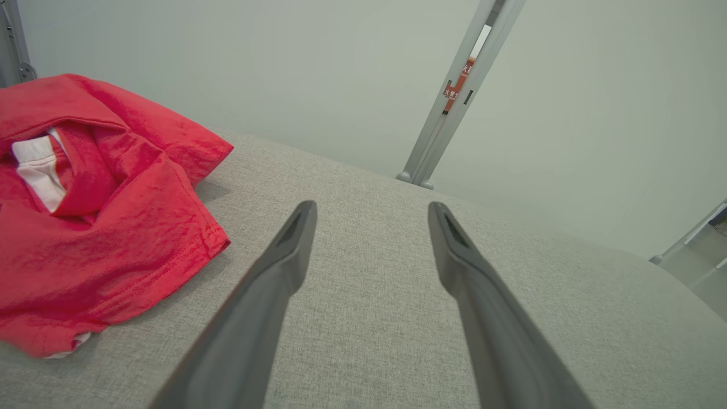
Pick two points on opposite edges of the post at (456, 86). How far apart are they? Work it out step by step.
Real size ≈ 8.3 cm
Edge pixels: (443, 80), (475, 96)
Apparent size = √((475 - 443)² + (96 - 80)²) = 36 px
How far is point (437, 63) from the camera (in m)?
0.622
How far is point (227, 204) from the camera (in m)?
0.277
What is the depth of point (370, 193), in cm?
37.8
